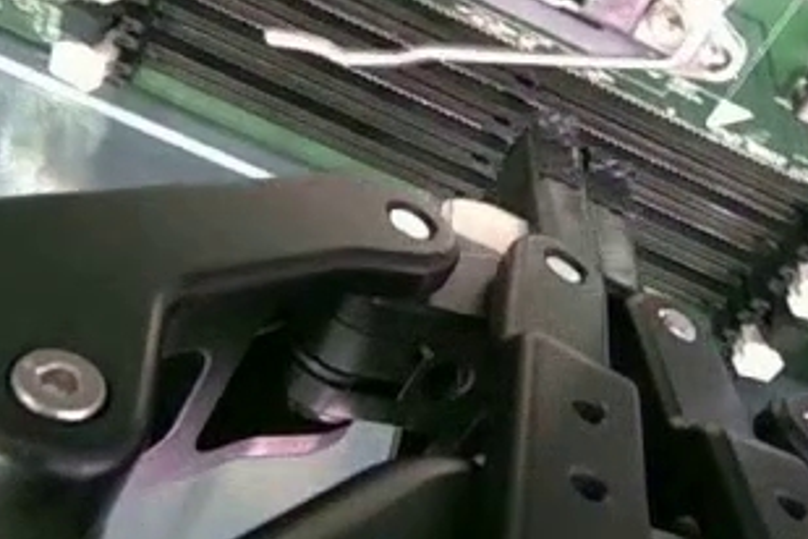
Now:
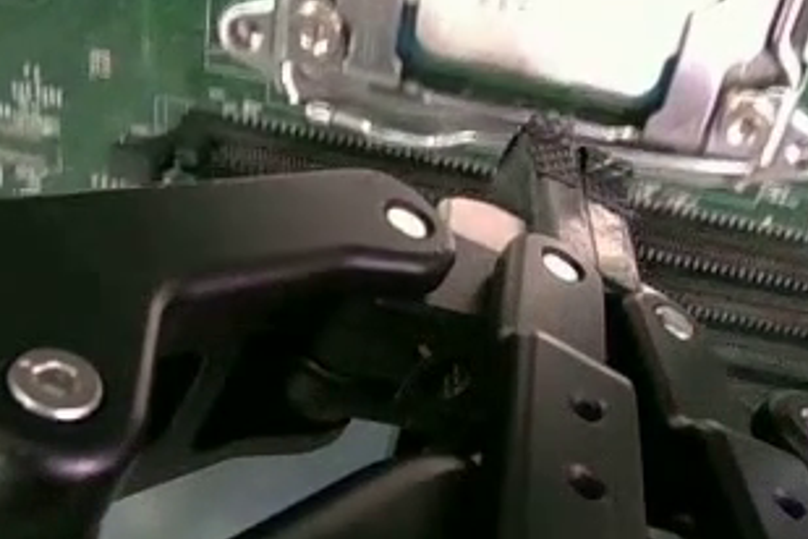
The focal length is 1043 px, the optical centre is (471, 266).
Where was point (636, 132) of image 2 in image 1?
[576, 5]
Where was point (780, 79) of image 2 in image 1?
out of view
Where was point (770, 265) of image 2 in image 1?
[665, 153]
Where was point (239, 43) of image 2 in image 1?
out of view
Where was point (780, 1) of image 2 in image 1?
out of view
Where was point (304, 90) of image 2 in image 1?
out of view
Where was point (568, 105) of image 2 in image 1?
out of view
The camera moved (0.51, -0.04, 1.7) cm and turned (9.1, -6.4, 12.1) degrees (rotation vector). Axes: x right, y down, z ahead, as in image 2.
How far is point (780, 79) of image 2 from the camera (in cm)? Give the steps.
Match in image 1: out of view, so can't triangulate
Estimated depth ~ 16.1 cm
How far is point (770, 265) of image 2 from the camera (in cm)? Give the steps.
Match in image 1: (665, 153)
Lens distortion: small
Corrected for the turn = (665, 153) rotated by (-9.1, 6.4, -12.1) degrees = (775, 266)
Parallax in x = 775 - 770 = 5 px, too small to triangulate
Estimated depth ~ 18.4 cm
